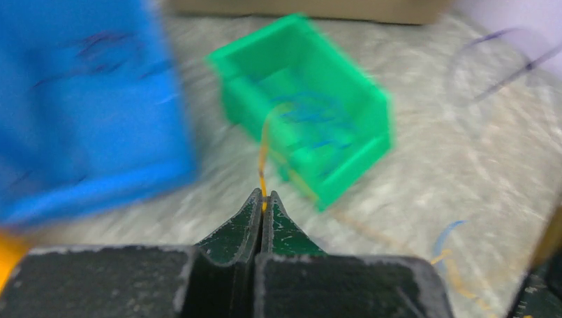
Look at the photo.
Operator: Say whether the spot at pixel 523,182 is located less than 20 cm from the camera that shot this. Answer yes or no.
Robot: No
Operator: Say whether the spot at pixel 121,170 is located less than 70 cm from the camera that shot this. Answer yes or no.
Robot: Yes
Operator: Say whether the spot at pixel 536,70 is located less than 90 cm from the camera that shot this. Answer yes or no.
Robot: Yes
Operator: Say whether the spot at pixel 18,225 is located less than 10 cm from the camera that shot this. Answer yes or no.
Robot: No
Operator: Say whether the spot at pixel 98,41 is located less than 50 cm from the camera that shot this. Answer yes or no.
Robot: Yes
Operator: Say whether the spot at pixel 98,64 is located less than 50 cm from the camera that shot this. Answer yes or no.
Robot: Yes
